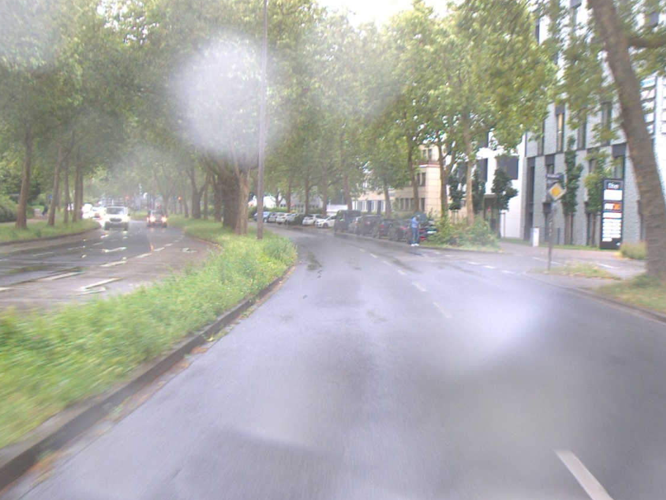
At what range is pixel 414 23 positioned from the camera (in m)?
51.6

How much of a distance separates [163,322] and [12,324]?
2272mm

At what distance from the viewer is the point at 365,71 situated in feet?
169

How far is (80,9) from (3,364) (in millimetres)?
41155

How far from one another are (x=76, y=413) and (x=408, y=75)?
54.3 m

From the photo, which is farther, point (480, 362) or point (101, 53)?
point (101, 53)

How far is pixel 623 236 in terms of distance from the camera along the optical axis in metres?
47.1

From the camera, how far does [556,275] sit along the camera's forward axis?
26318mm

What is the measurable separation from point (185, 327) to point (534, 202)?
218 feet

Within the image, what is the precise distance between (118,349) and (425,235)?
46799mm

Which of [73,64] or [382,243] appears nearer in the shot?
[73,64]

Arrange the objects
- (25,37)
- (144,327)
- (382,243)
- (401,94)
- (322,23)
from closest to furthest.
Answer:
1. (144,327)
2. (25,37)
3. (322,23)
4. (401,94)
5. (382,243)

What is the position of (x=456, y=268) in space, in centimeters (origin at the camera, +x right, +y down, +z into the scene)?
(374, 54, 2881)

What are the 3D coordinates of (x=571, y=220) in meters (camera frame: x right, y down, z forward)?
(14.91, -1.74, 58.81)

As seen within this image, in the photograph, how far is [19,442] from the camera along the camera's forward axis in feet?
20.1

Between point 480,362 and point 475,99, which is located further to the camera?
point 475,99

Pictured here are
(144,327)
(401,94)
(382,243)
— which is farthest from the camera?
(382,243)

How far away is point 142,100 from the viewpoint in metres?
60.4

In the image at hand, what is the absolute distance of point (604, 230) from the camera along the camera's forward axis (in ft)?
170

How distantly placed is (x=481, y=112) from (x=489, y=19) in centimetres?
2822

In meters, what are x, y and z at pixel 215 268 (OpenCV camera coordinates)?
(-2.40, 0.35, 19.85)

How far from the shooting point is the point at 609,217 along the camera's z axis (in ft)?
171

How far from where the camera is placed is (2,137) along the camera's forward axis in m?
61.6
